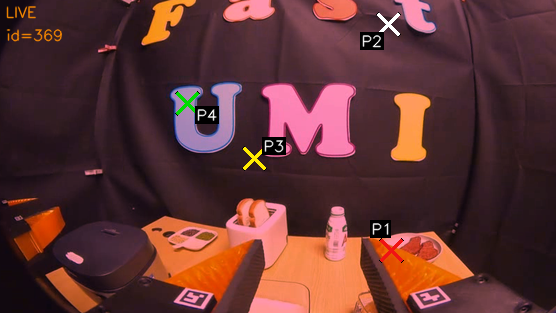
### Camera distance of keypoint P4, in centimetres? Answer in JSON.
{"result_cm": 88.0}

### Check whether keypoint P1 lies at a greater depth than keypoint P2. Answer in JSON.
{"result": false}

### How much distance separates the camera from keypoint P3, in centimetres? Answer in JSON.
{"result_cm": 90.1}

